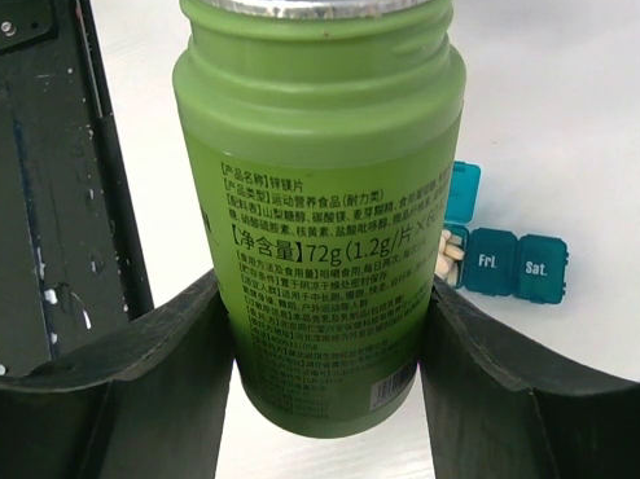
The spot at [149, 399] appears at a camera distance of 0.08 m.
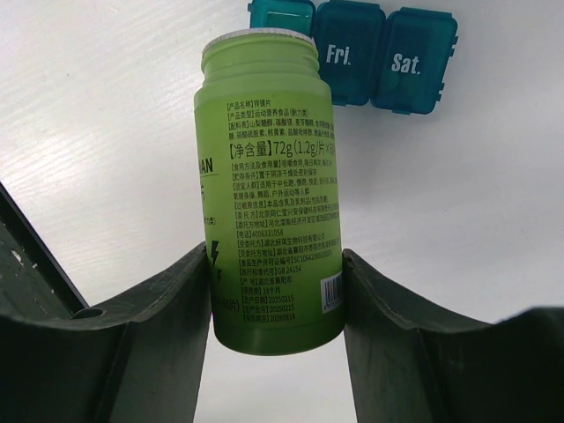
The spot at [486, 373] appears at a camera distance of 0.05 m.
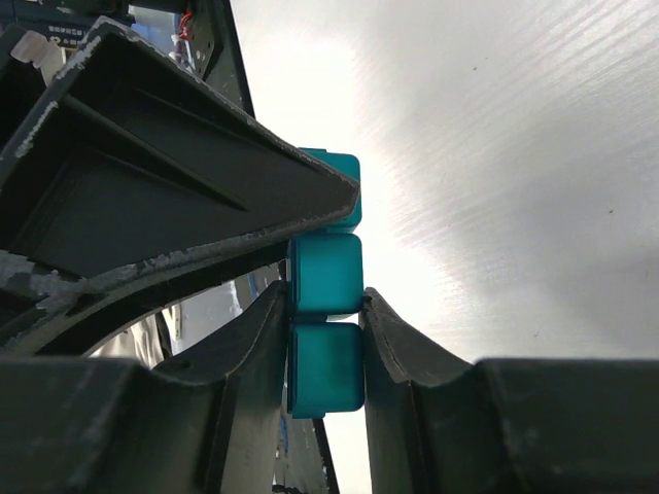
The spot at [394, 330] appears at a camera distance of 0.10 m.
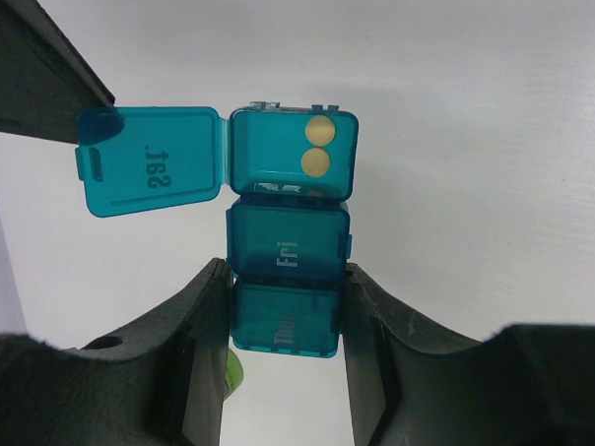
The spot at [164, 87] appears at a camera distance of 0.29 m.
